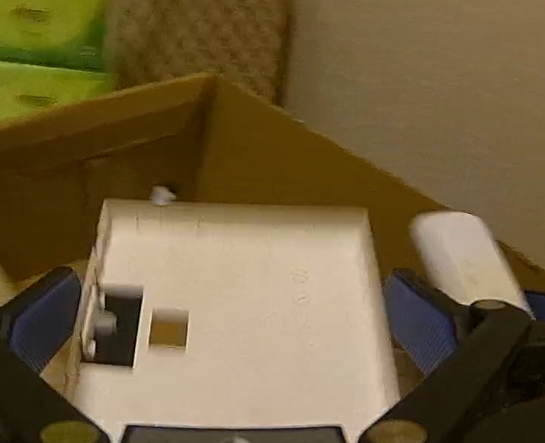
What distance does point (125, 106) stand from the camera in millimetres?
340

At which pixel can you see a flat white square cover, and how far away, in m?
(249, 279), 0.158 m

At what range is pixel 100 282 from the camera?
15.6 cm

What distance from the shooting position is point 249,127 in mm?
385

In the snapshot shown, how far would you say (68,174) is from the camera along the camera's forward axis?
337 mm

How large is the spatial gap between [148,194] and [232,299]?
26.8 centimetres

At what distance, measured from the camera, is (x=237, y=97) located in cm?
38.1

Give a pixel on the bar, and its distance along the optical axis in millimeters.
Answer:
[462, 257], 232 millimeters

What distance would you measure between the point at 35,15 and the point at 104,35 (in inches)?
2.43

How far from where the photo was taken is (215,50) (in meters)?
0.766

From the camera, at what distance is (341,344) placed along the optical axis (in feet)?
0.480

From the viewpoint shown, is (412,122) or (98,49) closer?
(98,49)

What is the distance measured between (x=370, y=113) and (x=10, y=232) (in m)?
0.662

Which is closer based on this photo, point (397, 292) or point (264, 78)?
point (397, 292)

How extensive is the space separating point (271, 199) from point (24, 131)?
0.583 feet

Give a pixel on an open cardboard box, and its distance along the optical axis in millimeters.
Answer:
[69,167], 333 millimeters

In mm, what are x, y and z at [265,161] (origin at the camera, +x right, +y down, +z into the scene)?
(-5, -41, 387)

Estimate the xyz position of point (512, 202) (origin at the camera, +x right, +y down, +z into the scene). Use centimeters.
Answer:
(34.9, -1.9, 76.3)

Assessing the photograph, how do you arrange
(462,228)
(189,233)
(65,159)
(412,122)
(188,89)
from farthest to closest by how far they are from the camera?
(412,122) > (188,89) > (65,159) > (462,228) > (189,233)

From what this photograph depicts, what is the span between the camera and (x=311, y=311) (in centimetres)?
15.2
